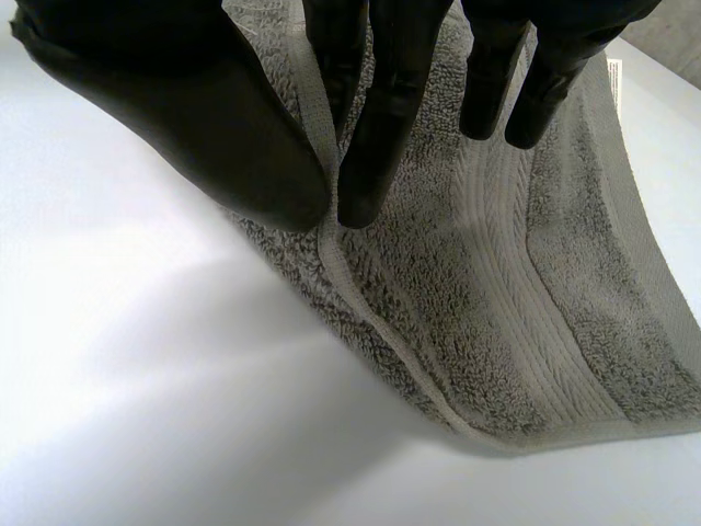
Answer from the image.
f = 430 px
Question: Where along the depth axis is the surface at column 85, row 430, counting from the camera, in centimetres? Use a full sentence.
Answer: From where the picture was taken, the surface at column 85, row 430 is about 19.0 centimetres away.

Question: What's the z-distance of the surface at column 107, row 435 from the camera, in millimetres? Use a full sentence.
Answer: The surface at column 107, row 435 is at a depth of 191 millimetres.

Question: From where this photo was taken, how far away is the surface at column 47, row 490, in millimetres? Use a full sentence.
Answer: Seen from the camera, the surface at column 47, row 490 lies at a depth of 177 millimetres.

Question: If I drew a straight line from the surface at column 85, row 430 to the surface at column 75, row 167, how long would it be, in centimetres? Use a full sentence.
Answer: The actual distance between the surface at column 85, row 430 and the surface at column 75, row 167 is close to 15.8 centimetres.

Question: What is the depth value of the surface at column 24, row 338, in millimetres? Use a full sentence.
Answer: The camera is separated from the surface at column 24, row 338 by 207 millimetres.

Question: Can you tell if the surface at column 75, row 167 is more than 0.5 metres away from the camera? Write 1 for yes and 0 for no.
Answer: 0

